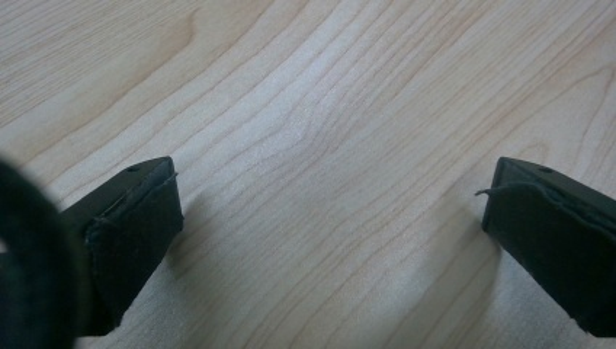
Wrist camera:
lens-to-point (x=301, y=301) distance (cm): 8.9
far object point (x=26, y=175) vs point (x=554, y=291): point (x=26, y=175)
range to point (x=175, y=275) (cm): 9.1
estimated depth of point (x=517, y=223) (cm): 7.6
depth of point (x=606, y=210) (cm): 5.9
point (x=526, y=234) depth (cm): 7.3
d(point (x=26, y=175), point (x=517, y=223)) (cm): 14.6
